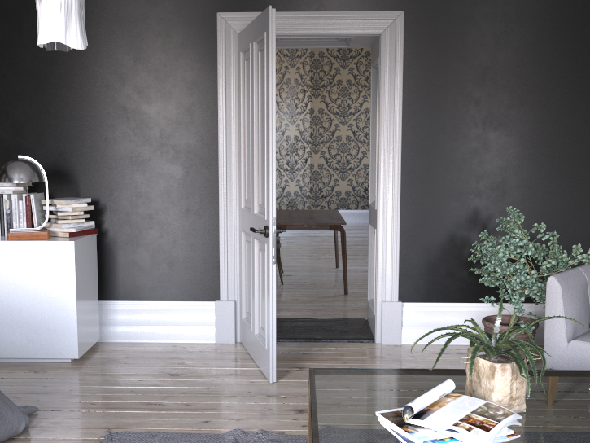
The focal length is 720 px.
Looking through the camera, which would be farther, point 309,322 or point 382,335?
point 309,322

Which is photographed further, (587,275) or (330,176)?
(330,176)

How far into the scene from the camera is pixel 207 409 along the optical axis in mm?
4183

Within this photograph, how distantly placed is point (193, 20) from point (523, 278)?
3016 millimetres

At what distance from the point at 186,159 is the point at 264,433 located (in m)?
2.49

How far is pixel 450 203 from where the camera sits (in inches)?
219

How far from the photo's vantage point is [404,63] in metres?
5.47

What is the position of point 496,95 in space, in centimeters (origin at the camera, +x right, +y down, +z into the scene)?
(151, -94, 549)

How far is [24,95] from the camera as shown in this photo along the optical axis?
5.51 metres

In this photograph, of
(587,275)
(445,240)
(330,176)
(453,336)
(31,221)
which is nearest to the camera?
(453,336)

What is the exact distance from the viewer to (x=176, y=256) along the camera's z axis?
5624 mm

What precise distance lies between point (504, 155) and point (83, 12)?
3.80 meters

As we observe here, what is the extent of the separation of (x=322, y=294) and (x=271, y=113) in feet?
11.4

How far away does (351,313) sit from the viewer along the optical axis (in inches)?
265

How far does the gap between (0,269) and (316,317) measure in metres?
2.79

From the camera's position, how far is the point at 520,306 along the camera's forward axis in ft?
15.5

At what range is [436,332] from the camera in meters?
5.63

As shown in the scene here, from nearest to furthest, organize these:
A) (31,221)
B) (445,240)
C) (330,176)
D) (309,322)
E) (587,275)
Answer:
(587,275) < (31,221) < (445,240) < (309,322) < (330,176)

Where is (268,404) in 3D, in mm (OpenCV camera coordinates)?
(-161, 1091, 4278)

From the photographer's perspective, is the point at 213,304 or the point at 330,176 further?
the point at 330,176

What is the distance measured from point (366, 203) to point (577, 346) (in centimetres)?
1067

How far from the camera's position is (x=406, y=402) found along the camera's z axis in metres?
2.69

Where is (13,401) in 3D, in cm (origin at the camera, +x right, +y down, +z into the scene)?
(-171, 109, 430)
